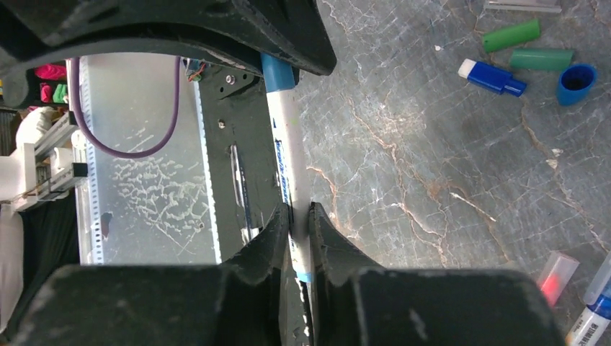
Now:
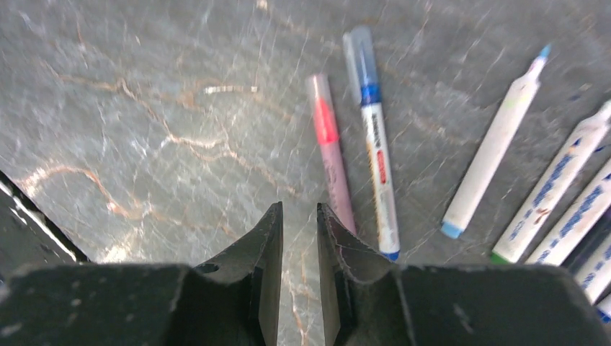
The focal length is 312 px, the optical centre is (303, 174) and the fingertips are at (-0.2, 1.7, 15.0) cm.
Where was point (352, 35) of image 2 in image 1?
out of view
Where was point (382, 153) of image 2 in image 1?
out of view
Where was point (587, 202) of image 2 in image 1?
out of view
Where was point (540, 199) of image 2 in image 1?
out of view
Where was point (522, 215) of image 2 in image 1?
out of view
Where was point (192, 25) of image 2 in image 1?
[475, 142]
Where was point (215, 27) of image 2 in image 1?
[493, 155]
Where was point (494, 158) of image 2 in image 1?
out of view
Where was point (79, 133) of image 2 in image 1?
[343, 158]
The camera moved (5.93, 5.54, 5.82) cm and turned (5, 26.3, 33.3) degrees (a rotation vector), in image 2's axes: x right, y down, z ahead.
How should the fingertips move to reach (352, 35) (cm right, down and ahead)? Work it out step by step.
In image 1: out of view, so can't triangulate
Estimated depth: about 17.2 cm
Right of the camera = (x - centre x) * depth / focal length = (352 - 303) * 17.2 / 312 = 2.7 cm
Down from the camera = (y - centre y) * depth / focal length = (35 - 174) * 17.2 / 312 = -7.7 cm
Offset = (right, down, depth) - fingertips = (2.7, -7.7, 17.2) - (-0.2, 1.7, 15.0) = (2.9, -9.4, 2.2) cm
Between the fingers? no
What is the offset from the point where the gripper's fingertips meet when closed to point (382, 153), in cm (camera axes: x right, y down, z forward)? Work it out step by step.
In image 1: out of view, so can't triangulate
Estimated depth: about 17.4 cm
Right of the camera = (x - centre x) * depth / focal length = (382 - 303) * 17.4 / 312 = 4.4 cm
Down from the camera = (y - centre y) * depth / focal length = (153 - 174) * 17.4 / 312 = -1.2 cm
Offset = (right, down, depth) - fingertips = (4.4, -1.2, 17.4) - (-0.2, 1.7, 15.0) = (4.6, -2.9, 2.4) cm
Between the fingers? no
